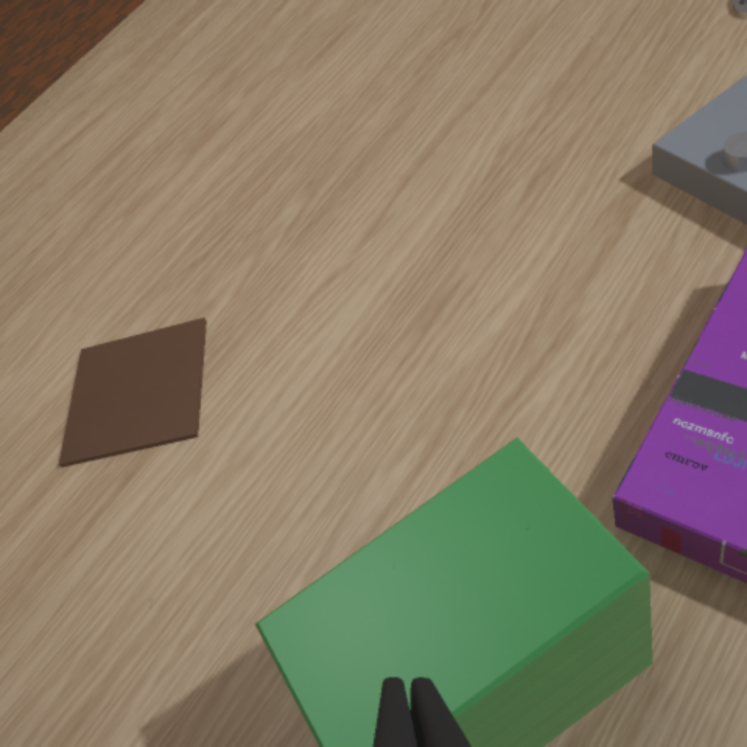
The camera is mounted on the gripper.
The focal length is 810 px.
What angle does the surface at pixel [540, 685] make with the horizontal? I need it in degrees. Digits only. 90
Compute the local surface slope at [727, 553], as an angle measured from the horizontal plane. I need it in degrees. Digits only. 89
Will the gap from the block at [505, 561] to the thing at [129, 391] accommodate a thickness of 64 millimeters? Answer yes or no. yes
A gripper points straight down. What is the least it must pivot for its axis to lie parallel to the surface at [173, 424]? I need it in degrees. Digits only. 90
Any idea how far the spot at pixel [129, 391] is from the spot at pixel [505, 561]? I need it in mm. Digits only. 234
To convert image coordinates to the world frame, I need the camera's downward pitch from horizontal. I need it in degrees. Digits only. 51
